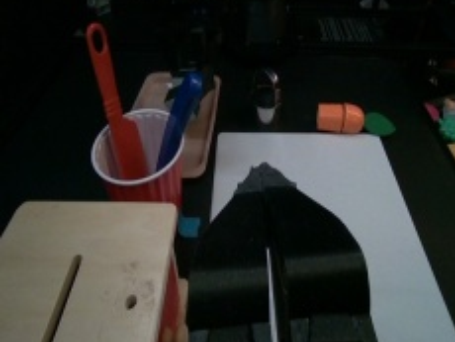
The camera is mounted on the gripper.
Input: The green toy at (x=376, y=125) and the red knife: which is further from the camera?
Output: The green toy
Input: What's the end-to-end length of the orange toy at (x=341, y=117)?
Output: Around 0.065 metres
Input: Can you see whether the orange toy at (x=341, y=117) or the wooden box is farther from the camera?
Output: The orange toy
